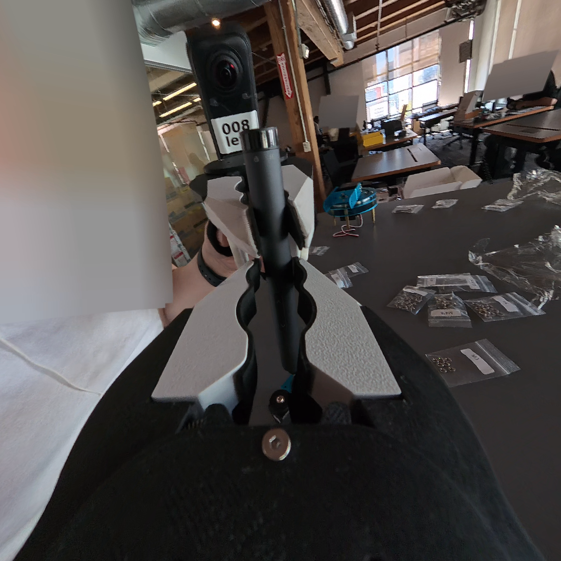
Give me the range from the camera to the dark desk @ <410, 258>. The dark desk @ <410, 258> sits about 0.418m away.
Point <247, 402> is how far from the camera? The depth is 0.261m.
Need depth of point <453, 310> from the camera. Somewhere near 0.288m.
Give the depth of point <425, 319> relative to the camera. About 0.296m.
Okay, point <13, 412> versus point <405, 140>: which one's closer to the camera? That's point <13, 412>.
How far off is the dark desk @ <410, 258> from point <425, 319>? Roughly 0.159m.
